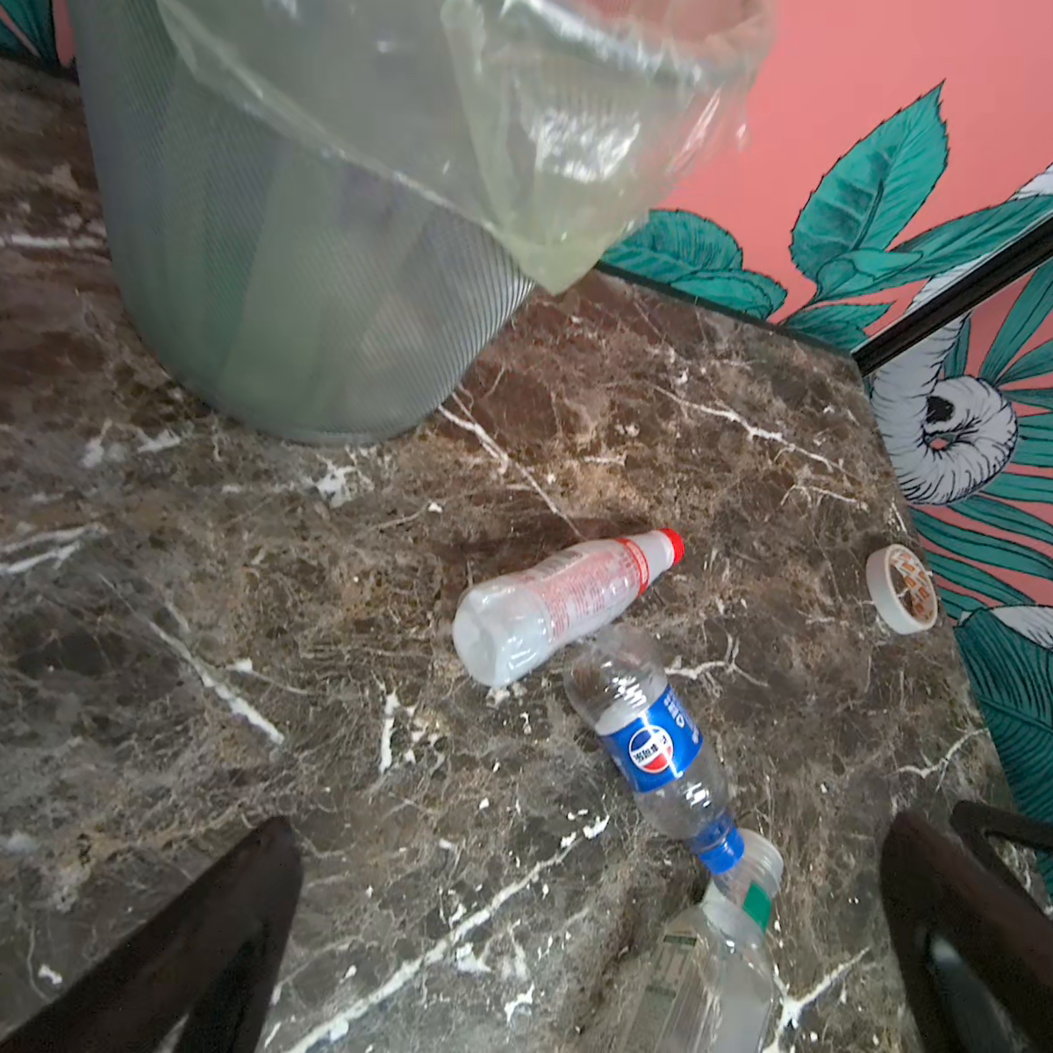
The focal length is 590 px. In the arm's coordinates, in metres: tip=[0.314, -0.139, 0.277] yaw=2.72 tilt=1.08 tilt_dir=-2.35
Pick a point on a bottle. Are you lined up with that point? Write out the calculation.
Bottle: pixel (528, 612)
Going straight down, the gripper lands at: (284, 860)
Offset right in the picture ≈ 0.092 m
Offset up in the picture ≈ 0.115 m
Picture right, in the arm's axes = (cos(yaw), sin(yaw)) = (cos(2.72), sin(2.72)) = (-0.912, 0.409)
Picture up, in the arm's axes = (-sin(yaw), cos(yaw)) = (-0.409, -0.912)
Move = offset right · picture right + offset up · picture up = 0.092 · (-0.912, 0.409) + 0.115 · (-0.409, -0.912) = (-0.131, -0.067) m
Goal = tip + move = (0.314, -0.139) + (-0.131, -0.067) = (0.183, -0.206) m
Distance to move = √((-0.131)² + (-0.067)²) = 0.147 m
Lined up (within 0.02 m)? 0.147 ≥ 0.02, so no
